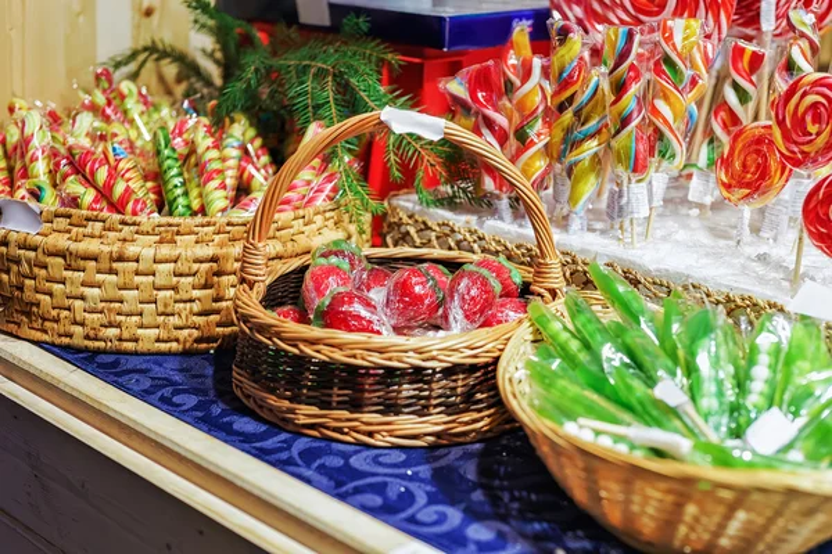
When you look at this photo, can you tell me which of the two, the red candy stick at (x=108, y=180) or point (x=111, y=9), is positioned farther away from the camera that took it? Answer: Point (x=111, y=9)
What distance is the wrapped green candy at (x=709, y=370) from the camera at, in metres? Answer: Roughly 1.29 metres
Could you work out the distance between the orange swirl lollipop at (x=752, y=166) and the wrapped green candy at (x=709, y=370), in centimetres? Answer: Roughly 37 centimetres
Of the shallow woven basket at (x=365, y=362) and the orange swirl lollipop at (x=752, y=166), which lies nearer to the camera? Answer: The shallow woven basket
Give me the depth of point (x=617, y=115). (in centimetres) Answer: Roughly 161 centimetres
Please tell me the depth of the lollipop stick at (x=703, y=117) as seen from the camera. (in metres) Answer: Roughly 1.79 metres
